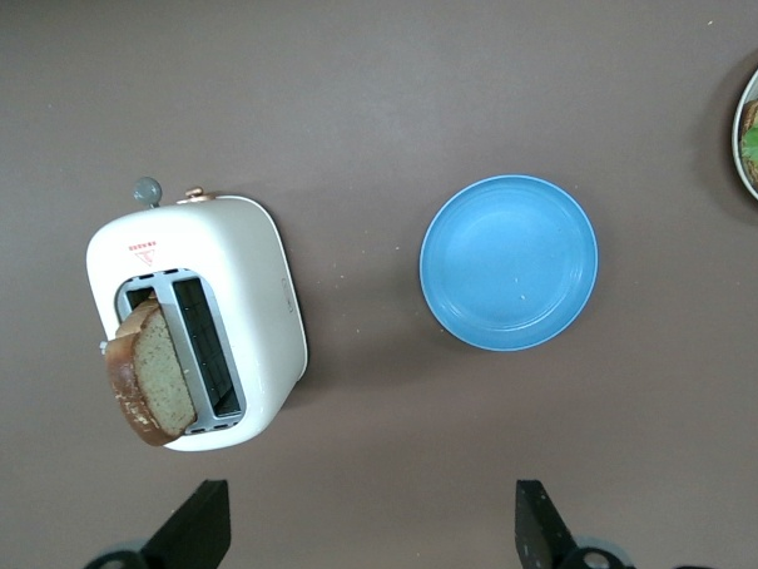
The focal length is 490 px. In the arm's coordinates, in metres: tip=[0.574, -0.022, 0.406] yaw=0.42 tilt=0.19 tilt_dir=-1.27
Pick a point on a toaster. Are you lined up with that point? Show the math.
Toaster: pixel (207, 251)
Going straight down, the gripper lands at: (403, 260)
Error right in the picture ~ -0.158 m
Error up in the picture ~ 0.040 m
Picture right, in the arm's axes = (cos(yaw), sin(yaw)) = (cos(0.42), sin(0.42)) = (0.913, 0.408)
Picture up, in the arm's axes = (-sin(yaw), cos(yaw)) = (-0.408, 0.913)
Move = error right * picture right + error up * picture up = -0.158 * (0.913, 0.408) + 0.040 * (-0.408, 0.913) = (-0.161, -0.028) m
Goal = tip + move = (0.574, -0.022) + (-0.161, -0.028) = (0.413, -0.050) m
Length of the move = sqrt((-0.161)**2 + (-0.028)**2) = 0.163 m
Lined up (within 0.02 m)? 0.163 >= 0.02, so no
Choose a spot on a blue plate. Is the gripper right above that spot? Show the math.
Blue plate: pixel (508, 253)
Going straight down, the gripper lands at: (403, 260)
Error right in the picture ~ 0.118 m
Error up in the picture ~ 0.007 m
Picture right, in the arm's axes = (cos(yaw), sin(yaw)) = (cos(0.42), sin(0.42)) = (0.913, 0.408)
Picture up, in the arm's axes = (-sin(yaw), cos(yaw)) = (-0.408, 0.913)
Move = error right * picture right + error up * picture up = 0.118 * (0.913, 0.408) + 0.007 * (-0.408, 0.913) = (0.105, 0.055) m
Goal = tip + move = (0.574, -0.022) + (0.105, 0.055) = (0.679, 0.033) m
Length of the move = sqrt(0.105**2 + 0.055**2) = 0.119 m
Lined up (within 0.02 m)? 0.119 >= 0.02, so no
